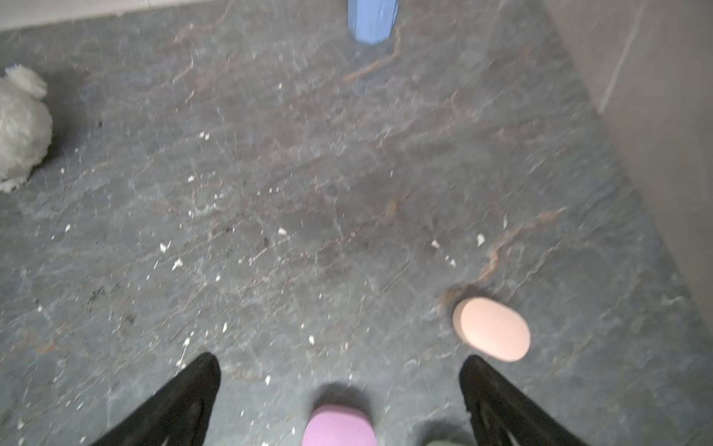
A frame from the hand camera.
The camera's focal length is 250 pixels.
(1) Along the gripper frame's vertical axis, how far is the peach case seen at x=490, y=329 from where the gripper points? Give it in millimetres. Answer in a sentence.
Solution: The up/down offset of the peach case seen at x=490, y=329 from the tool axis, in the gripper's own frame, is 86 mm down.
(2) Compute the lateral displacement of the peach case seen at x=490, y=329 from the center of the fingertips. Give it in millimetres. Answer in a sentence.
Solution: Compared with the fingertips, the peach case seen at x=490, y=329 sits off to the side by 131 mm right.
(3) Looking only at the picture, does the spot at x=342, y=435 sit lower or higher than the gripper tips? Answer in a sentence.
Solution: In the picture, the spot at x=342, y=435 appears lower than the gripper tips.
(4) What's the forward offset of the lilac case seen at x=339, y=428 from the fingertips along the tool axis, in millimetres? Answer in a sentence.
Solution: The axial distance from the jaws to the lilac case seen at x=339, y=428 is 48 mm.
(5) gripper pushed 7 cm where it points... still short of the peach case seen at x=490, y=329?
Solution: yes
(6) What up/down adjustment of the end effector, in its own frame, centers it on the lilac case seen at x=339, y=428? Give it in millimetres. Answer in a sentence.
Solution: The gripper's vertical error to the lilac case seen at x=339, y=428, expressed in its own frame, is 141 mm down.
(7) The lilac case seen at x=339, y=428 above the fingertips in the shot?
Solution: No.
